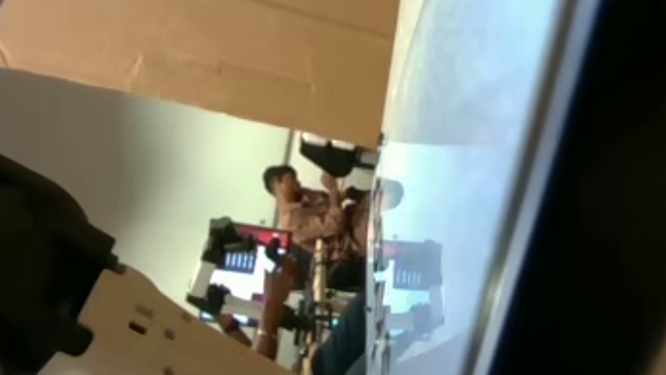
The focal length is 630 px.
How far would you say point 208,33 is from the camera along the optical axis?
2.530ft

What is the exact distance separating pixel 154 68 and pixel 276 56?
140 mm

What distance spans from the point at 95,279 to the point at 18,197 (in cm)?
4.4

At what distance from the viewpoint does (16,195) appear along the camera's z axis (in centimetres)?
27.5

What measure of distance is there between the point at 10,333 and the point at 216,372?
0.08 m

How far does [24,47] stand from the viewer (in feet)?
2.54

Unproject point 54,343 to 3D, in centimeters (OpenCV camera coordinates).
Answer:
(-10.3, 5.9, 24.8)

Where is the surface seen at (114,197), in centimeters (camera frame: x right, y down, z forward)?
(-130.2, 6.9, 405.4)

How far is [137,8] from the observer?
2.490 feet

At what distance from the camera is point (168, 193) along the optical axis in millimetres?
4017

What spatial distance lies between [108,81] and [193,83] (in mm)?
95

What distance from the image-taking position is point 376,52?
781 mm

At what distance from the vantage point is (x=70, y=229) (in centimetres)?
28.3

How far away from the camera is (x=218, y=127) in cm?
387.9

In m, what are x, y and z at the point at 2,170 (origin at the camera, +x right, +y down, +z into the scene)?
(-0.133, -0.006, 0.280)

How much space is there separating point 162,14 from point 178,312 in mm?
541

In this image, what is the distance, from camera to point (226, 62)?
78.4 cm
